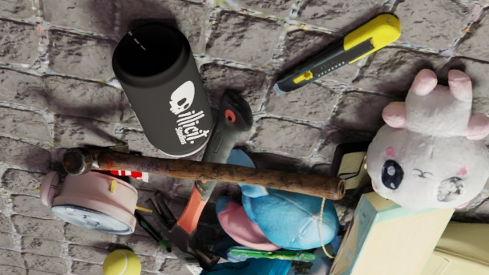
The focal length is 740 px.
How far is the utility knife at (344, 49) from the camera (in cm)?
76.0
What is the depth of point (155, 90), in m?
0.743
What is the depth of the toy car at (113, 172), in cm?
98.8
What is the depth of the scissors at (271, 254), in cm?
102.2
